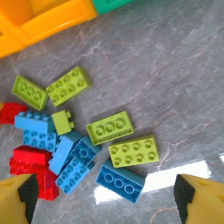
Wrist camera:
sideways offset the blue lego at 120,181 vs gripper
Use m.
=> 0.022 metres right.
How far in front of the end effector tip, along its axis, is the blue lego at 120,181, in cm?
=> About 12.5 centimetres.
